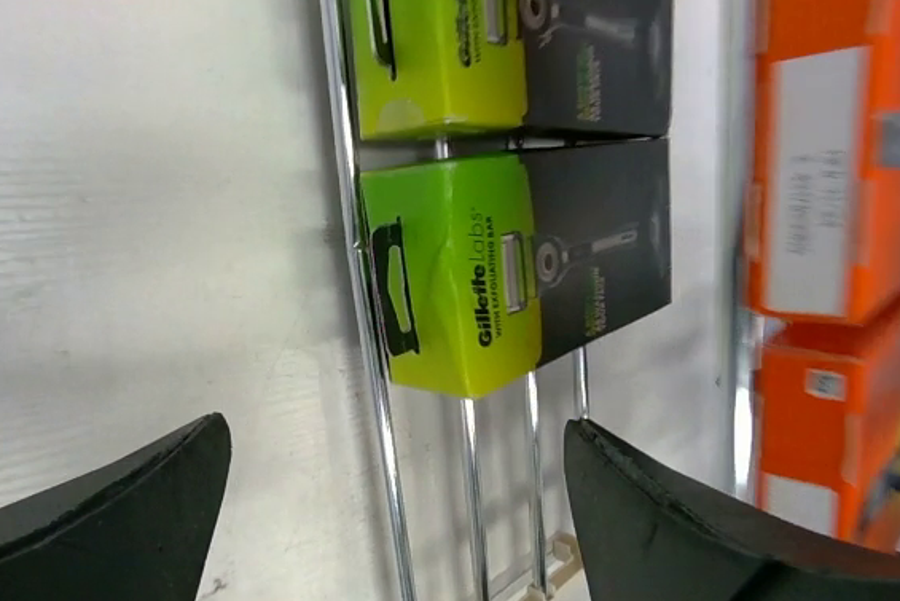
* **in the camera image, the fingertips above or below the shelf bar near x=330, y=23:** below
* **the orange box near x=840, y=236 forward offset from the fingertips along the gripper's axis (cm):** 3.8
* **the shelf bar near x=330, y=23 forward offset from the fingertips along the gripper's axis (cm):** 18.8
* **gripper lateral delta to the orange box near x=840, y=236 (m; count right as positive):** 0.106
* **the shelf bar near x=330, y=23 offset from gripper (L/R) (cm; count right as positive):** -3.5
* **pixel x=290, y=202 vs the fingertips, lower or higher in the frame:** higher
